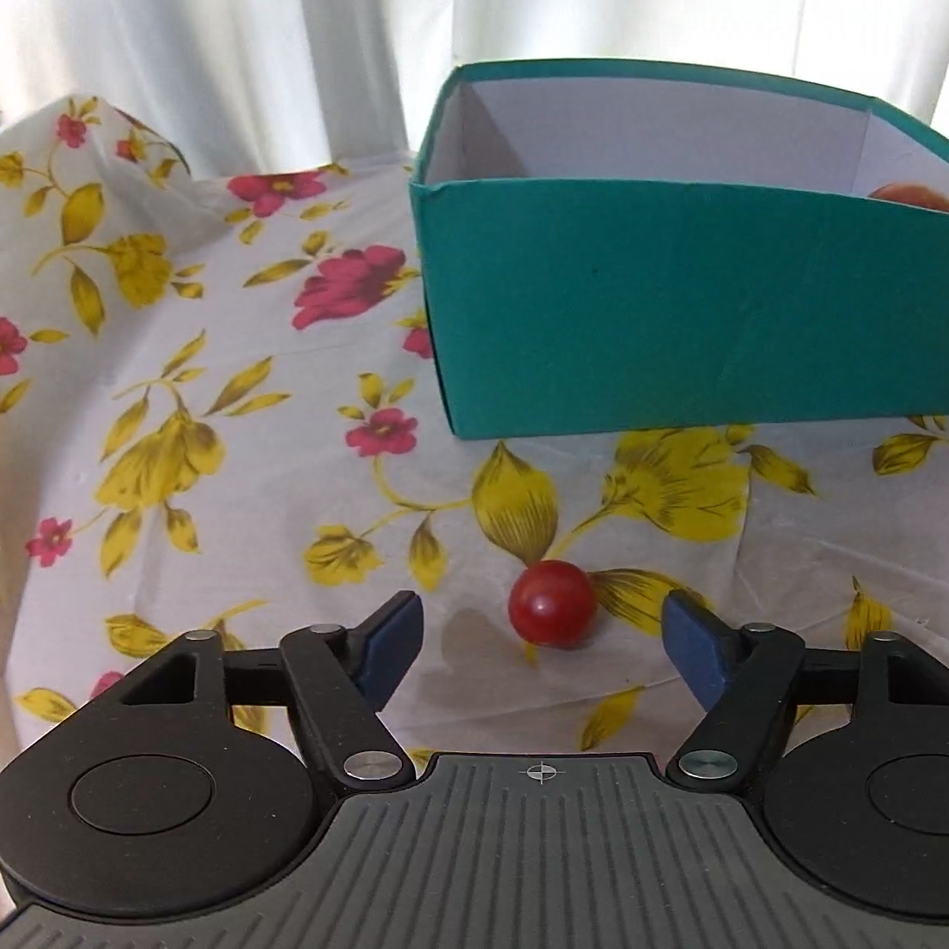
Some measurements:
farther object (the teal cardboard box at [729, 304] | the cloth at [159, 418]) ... the cloth
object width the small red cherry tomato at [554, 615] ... 2.7 centimeters
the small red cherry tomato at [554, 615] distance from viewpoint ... 16.2 centimeters
